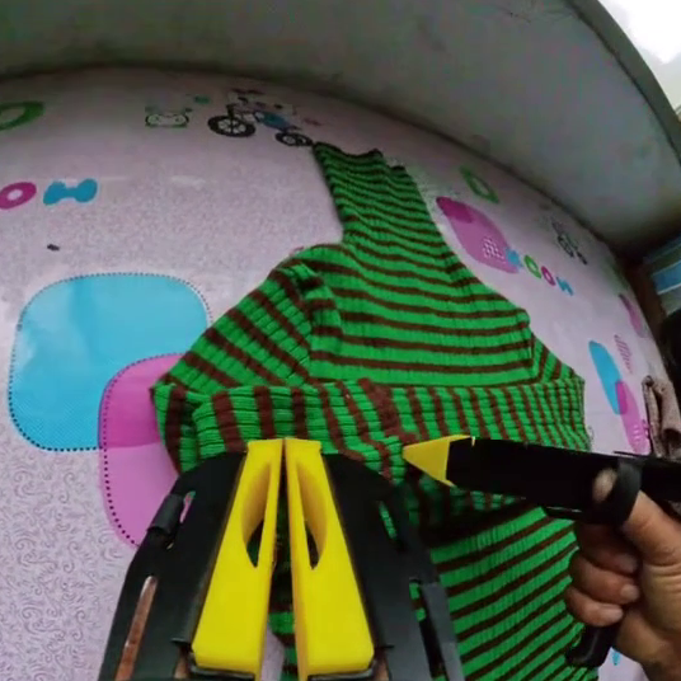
Q1. Estimate the camera's range to the spot at pixel 32,675.
a. 64 cm b. 30 cm c. 7 cm d. 14 cm
A1. c.

Q2. The spot at pixel 559,423 — depth?
a. 17 cm b. 28 cm
A2. b.

Q3. From this vantage point, how far off is the spot at pixel 149,323?
a. 19 cm b. 30 cm c. 48 cm
A3. a.

Q4. Quick sanity check: the spot at pixel 173,605 more than 9.9 cm out from the camera?
a. Yes b. No
A4. b.

Q5. distance from the spot at pixel 111,374 to the spot at pixel 66,308?
a. 3 cm b. 5 cm
A5. b.

